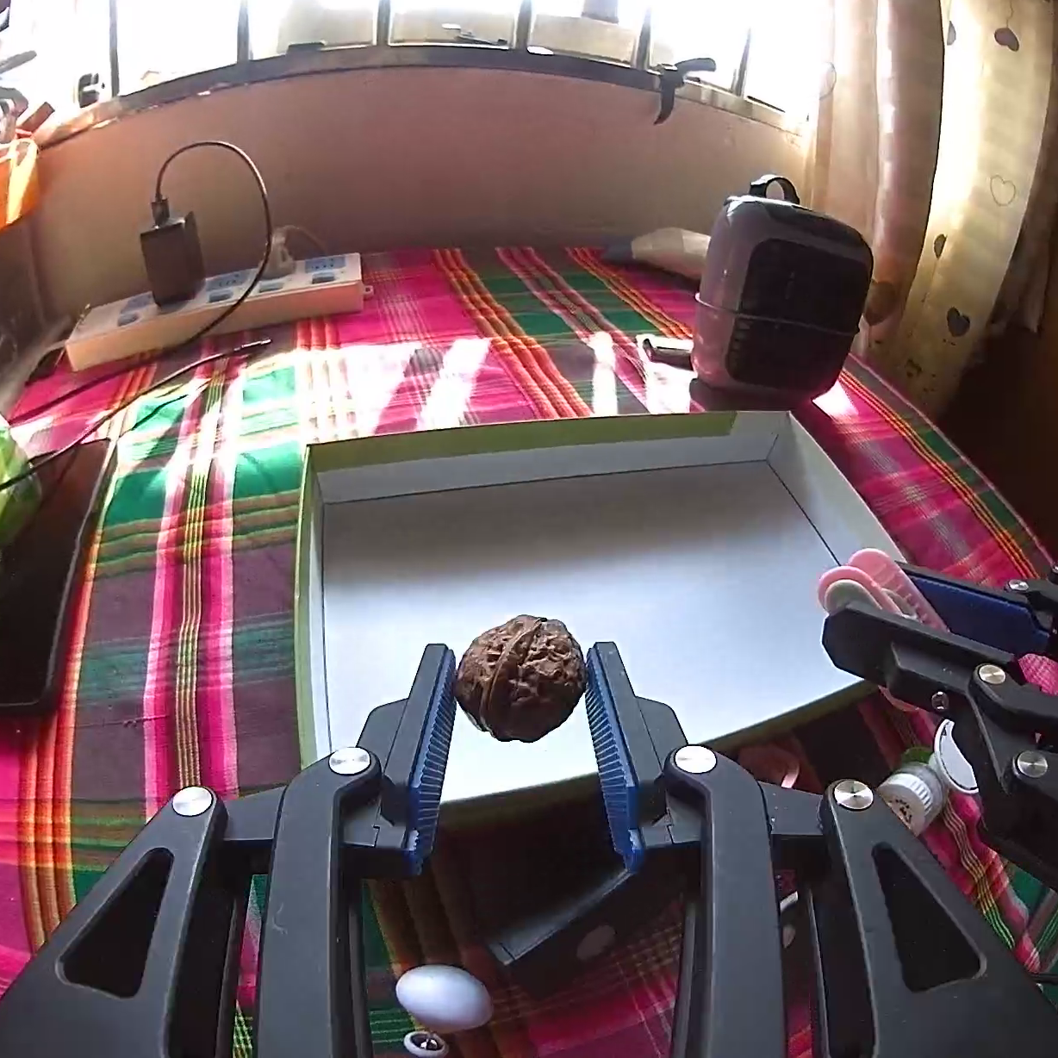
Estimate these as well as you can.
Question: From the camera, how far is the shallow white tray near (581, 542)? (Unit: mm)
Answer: 228 millimeters

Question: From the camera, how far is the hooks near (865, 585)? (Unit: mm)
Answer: 117 millimeters

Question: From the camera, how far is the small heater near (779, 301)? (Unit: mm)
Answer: 273 millimeters

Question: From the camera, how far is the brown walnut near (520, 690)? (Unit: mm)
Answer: 106 millimeters

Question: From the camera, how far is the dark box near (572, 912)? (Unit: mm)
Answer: 109 millimeters

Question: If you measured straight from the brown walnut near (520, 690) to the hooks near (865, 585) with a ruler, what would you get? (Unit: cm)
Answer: 9.3 centimeters

